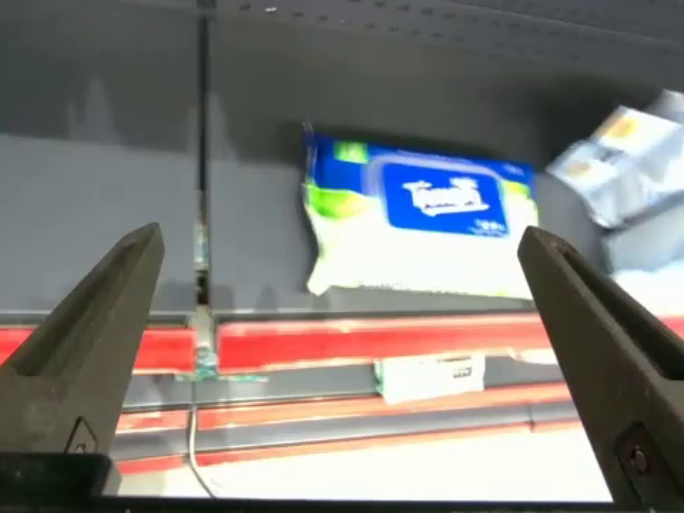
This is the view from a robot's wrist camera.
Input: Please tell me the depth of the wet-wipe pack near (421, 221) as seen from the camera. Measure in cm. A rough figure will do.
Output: Estimated at 33 cm.
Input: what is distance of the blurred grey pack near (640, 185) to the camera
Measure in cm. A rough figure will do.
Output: Roughly 42 cm from the viewpoint.
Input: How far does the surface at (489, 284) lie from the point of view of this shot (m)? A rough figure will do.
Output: Looks like 0.35 m.
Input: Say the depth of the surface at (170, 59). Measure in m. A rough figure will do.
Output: Looks like 0.38 m.
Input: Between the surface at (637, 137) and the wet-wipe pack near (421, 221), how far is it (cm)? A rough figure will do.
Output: Around 21 cm.
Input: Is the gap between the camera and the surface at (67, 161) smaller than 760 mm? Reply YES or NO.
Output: YES
